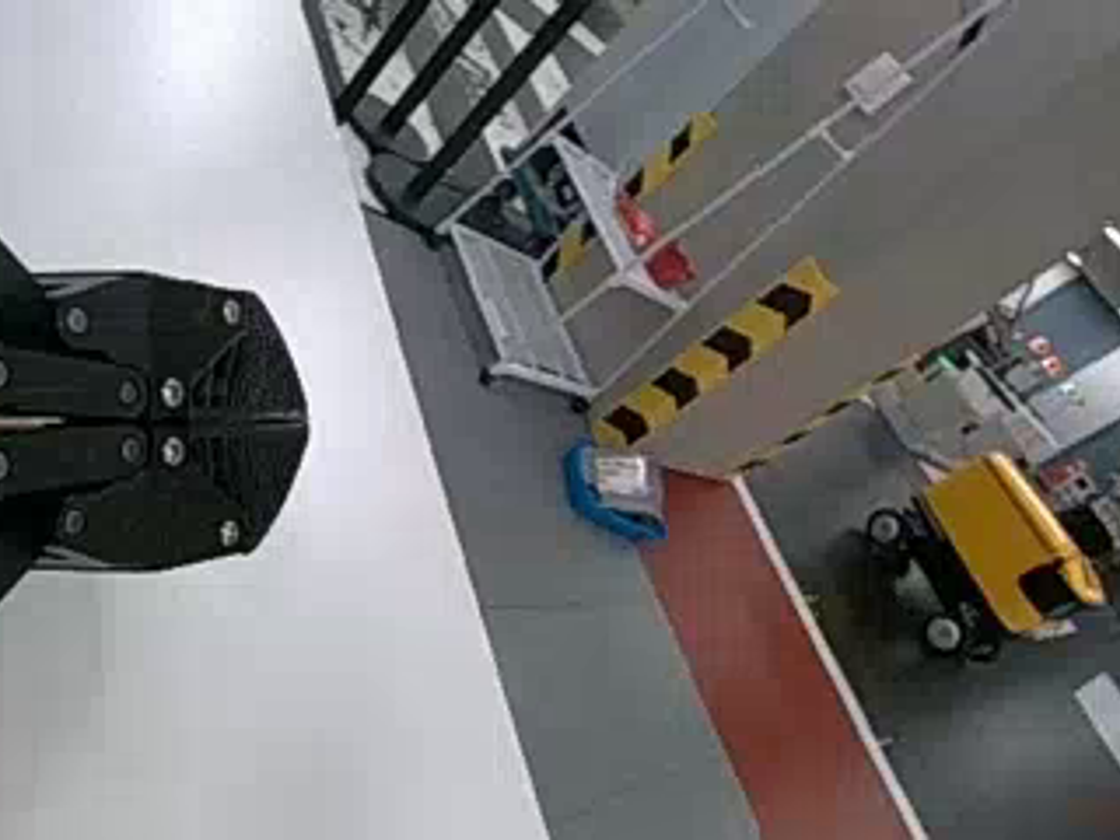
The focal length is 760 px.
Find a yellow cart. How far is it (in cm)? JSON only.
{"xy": [978, 533], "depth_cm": 338.7}
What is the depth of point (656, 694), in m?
1.840
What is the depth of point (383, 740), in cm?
27.1
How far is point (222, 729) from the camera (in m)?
0.233
